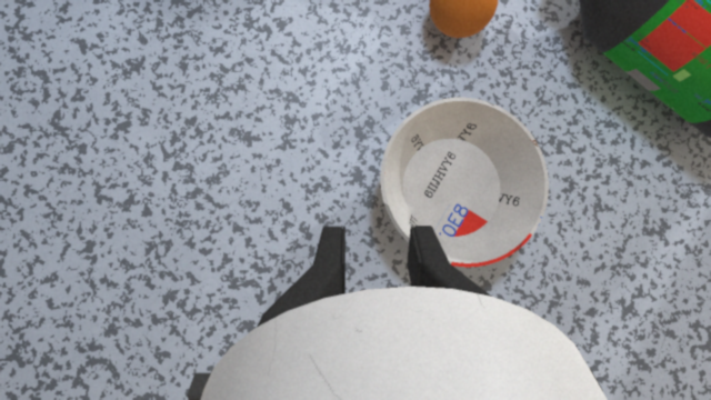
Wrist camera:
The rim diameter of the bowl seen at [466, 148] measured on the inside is 8.9 cm.
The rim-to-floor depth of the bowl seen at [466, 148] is 2.4 cm.
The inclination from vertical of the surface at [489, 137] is 32°.
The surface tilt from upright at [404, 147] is 32°.
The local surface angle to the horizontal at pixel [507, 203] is 58°.
